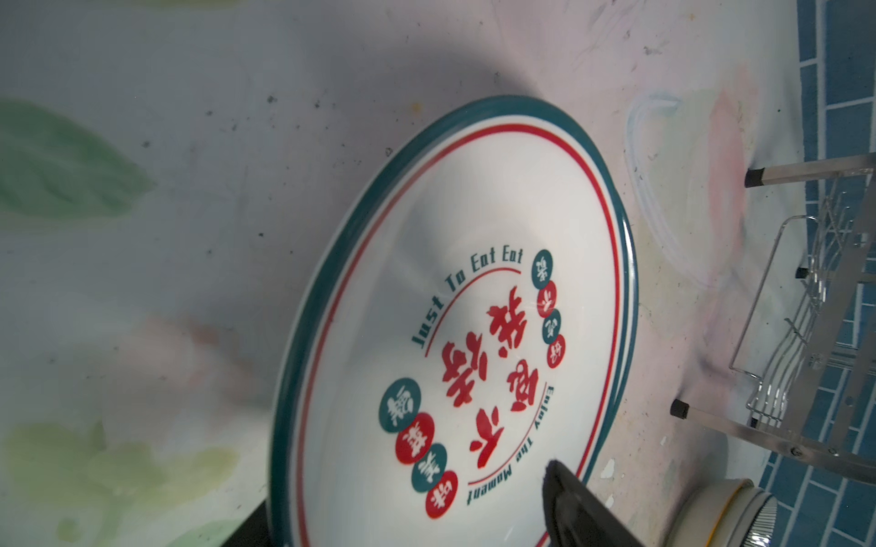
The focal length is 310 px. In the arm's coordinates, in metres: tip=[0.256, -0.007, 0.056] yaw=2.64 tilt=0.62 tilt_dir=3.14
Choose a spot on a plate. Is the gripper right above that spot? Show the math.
Plate: pixel (460, 350)
Where the gripper would land: (393, 424)
Error right in the picture: about 0.036 m
Error up in the picture: about 0.019 m
Picture right, in the arm's axes = (cos(yaw), sin(yaw)) = (cos(2.64), sin(2.64)) = (-0.877, 0.481)
Picture up, in the arm's axes = (-sin(yaw), cos(yaw)) = (-0.481, -0.877)
Move = error right * picture right + error up * picture up = 0.036 * (-0.877, 0.481) + 0.019 * (-0.481, -0.877) = (-0.041, 0.001) m
New position = tip + move = (0.256, -0.007) + (-0.041, 0.001) = (0.215, -0.006) m
Distance to move = sqrt((-0.041)^2 + 0.001^2) = 0.041 m
Lined up (within 0.02 m)? 0.041 >= 0.02, so no
